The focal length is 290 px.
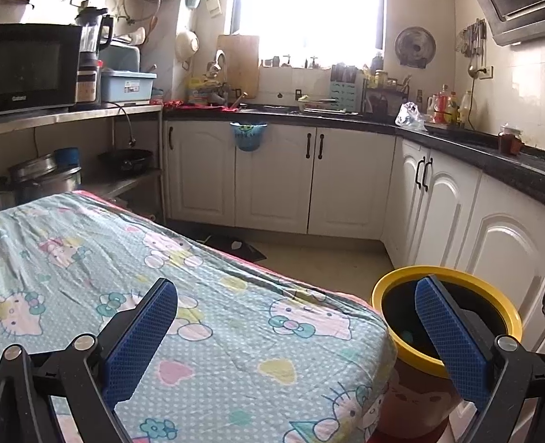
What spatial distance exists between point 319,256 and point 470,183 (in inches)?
40.30

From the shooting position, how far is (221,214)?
1.668 meters

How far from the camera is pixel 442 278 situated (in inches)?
19.57

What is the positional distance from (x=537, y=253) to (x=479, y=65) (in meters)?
1.556

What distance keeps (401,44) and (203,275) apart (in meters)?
2.024

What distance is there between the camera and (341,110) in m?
1.777

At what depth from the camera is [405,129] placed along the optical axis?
1124 millimetres

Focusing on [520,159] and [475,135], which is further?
[475,135]

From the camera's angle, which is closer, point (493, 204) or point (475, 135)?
point (493, 204)

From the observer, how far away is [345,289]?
1311 mm

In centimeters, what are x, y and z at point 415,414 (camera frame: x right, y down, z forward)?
(23.1, 33.1, 37.1)

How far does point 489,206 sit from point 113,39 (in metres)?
1.705

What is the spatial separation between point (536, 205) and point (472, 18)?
69.14 inches

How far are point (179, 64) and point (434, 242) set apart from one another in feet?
5.980

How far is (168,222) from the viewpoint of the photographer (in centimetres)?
172.8

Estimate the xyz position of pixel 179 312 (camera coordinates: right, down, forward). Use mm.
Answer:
(-108, 105, 315)

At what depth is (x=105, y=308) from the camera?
298 millimetres

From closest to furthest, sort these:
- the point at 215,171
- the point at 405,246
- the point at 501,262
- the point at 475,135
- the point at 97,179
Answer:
the point at 501,262, the point at 475,135, the point at 405,246, the point at 97,179, the point at 215,171

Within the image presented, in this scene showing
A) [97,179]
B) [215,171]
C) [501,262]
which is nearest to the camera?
[501,262]

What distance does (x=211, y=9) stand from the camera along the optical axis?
1.695 m

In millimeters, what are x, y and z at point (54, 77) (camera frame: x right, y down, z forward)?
(-665, -410, 614)

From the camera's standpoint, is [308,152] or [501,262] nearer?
[501,262]

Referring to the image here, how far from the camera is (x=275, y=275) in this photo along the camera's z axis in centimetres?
39.2
